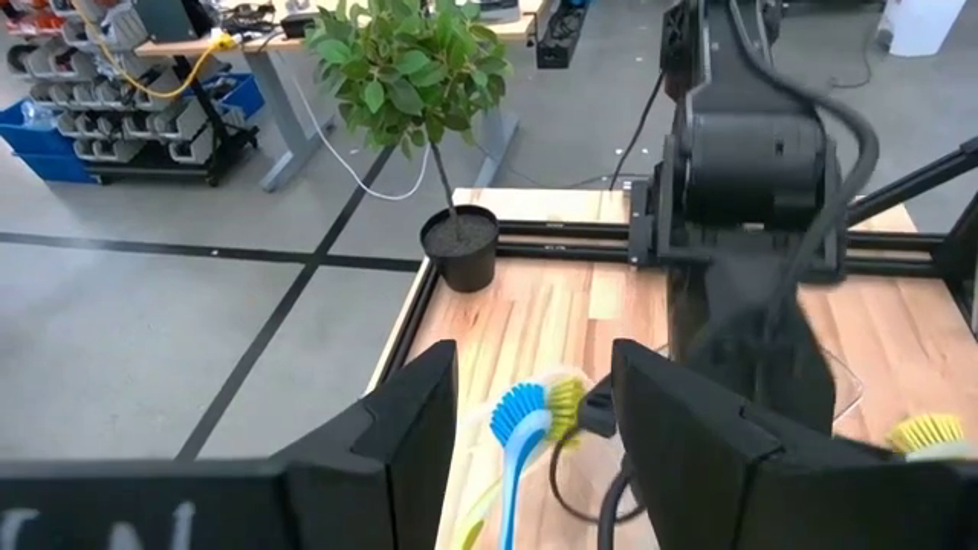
How far are you from the blue brush? Measure from the fingertips. Answer: My estimate: 14.1 in.
